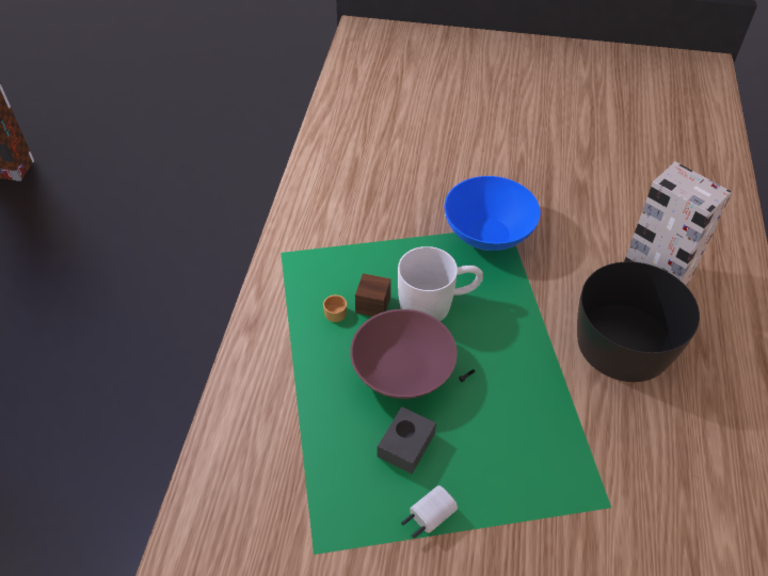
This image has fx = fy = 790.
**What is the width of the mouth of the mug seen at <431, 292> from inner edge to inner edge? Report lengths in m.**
0.076 m

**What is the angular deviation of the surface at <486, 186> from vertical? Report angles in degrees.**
25 degrees

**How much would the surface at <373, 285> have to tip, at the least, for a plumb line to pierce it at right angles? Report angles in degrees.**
0 degrees

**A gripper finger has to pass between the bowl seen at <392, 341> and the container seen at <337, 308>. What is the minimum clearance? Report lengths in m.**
0.048 m

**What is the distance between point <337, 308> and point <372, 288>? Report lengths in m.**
0.061 m

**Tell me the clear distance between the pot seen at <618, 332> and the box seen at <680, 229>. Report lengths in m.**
0.012 m

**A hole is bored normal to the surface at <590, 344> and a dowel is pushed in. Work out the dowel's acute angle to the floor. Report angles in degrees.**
8 degrees

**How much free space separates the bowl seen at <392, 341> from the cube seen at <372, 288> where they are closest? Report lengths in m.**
0.017 m

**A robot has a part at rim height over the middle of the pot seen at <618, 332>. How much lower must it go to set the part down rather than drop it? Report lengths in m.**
0.080 m

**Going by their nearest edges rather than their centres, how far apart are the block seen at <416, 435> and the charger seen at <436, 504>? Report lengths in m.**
0.035 m

